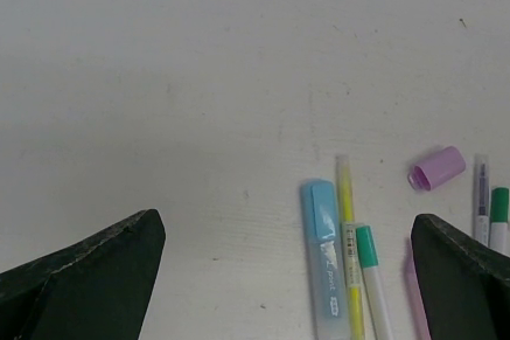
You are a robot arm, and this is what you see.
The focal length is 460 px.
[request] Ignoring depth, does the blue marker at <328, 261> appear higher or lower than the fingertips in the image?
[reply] lower
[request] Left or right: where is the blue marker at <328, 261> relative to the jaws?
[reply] right
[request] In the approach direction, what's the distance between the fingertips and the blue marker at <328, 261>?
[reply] approximately 78 mm
